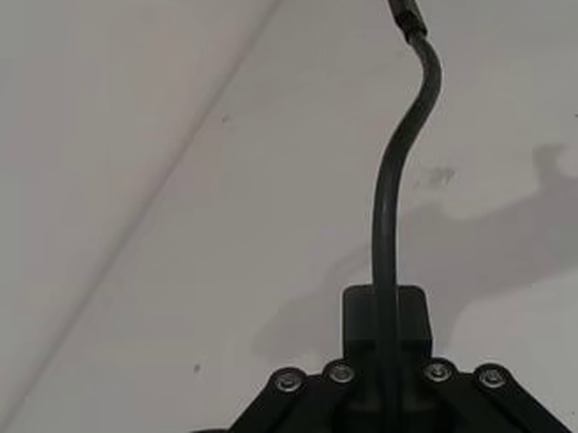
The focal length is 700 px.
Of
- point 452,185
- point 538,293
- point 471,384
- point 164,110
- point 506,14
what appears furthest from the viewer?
point 164,110

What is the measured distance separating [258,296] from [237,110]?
283mm

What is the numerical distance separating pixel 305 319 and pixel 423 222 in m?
0.094

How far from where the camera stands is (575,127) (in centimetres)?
41.3

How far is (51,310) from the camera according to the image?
1.941ft

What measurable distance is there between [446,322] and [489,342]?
2.9 centimetres

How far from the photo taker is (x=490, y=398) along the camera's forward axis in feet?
0.460

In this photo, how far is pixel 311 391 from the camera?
0.145 meters

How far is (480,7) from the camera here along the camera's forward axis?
579 millimetres

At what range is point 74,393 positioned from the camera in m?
0.514

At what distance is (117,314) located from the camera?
0.560 m

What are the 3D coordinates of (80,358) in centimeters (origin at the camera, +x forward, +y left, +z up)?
(54.6, 16.0, -11.0)

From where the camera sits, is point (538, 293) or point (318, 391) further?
point (538, 293)

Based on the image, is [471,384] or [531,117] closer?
[471,384]

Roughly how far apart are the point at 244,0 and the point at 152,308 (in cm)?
45.5

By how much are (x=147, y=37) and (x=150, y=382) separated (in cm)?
39.5

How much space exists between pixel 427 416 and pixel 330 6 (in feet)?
2.182

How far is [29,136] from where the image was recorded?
2.003 ft

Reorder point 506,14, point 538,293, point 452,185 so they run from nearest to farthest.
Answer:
point 538,293
point 452,185
point 506,14

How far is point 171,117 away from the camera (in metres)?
0.740

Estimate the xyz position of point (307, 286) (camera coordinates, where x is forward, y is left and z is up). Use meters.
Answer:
(0.445, -0.012, -0.045)

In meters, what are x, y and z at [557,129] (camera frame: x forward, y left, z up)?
(0.421, -0.167, 0.055)

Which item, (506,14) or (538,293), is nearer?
(538,293)
